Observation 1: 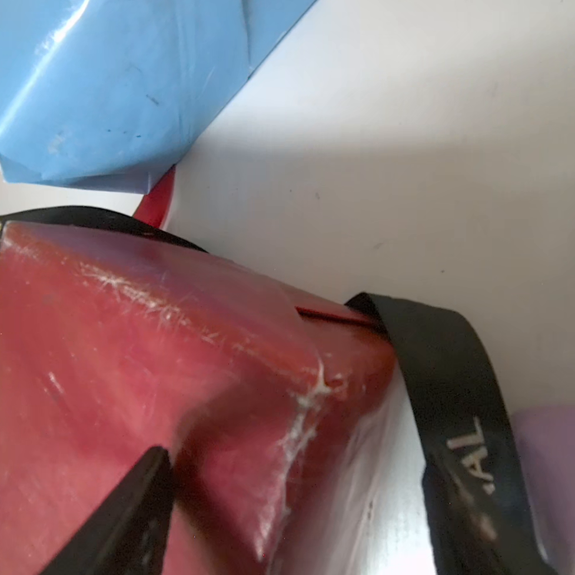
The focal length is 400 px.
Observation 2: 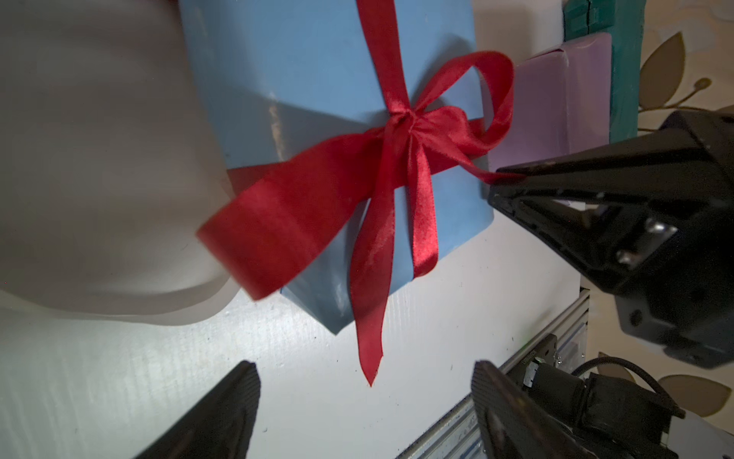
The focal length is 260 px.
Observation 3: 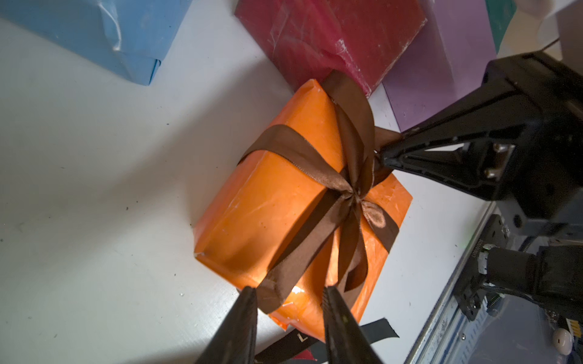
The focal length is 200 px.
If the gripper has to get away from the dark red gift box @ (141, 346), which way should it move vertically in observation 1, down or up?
down
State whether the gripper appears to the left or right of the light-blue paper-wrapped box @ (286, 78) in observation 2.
right
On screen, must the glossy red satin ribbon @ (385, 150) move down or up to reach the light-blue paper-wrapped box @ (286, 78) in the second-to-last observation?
up
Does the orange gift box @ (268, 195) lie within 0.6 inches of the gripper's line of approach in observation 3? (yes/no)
No.
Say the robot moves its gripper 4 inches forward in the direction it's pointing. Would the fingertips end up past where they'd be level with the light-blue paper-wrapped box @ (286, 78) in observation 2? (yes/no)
Yes.
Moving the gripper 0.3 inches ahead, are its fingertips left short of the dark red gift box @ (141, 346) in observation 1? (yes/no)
Yes.
